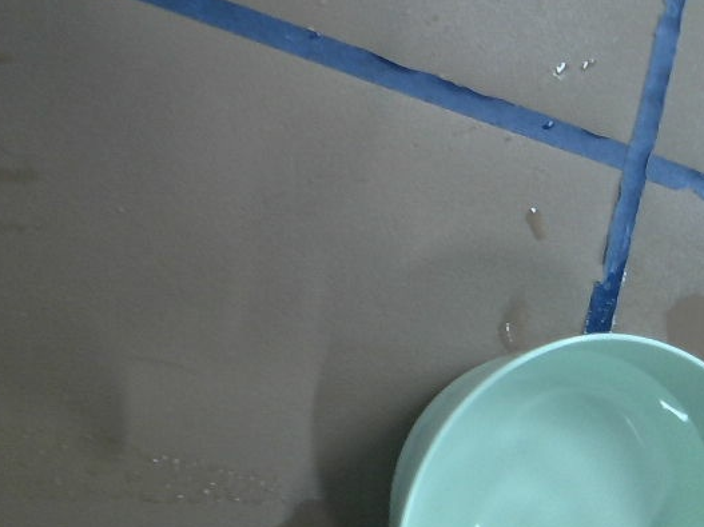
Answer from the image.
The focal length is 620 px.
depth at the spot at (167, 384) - 19.0 cm
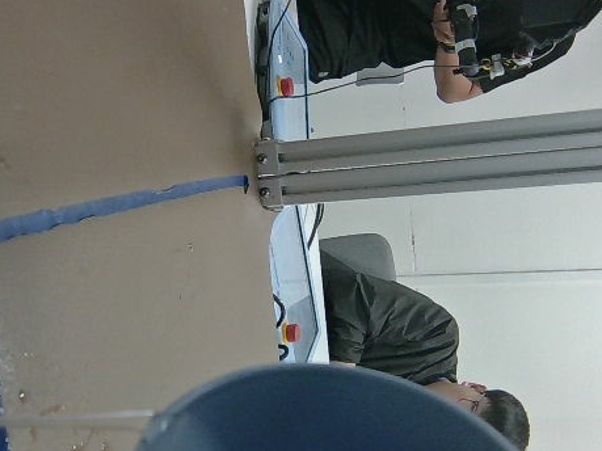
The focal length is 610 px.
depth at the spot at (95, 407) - 31.3 cm
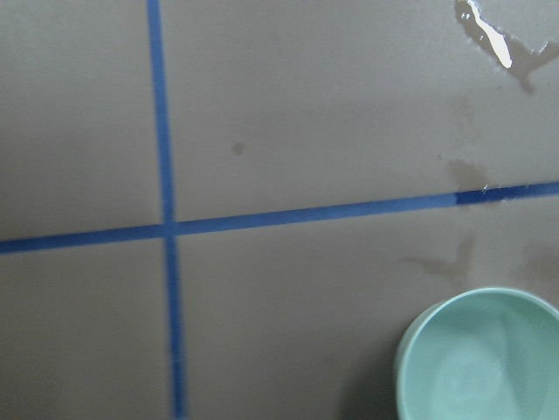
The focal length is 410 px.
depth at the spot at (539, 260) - 29.8 cm
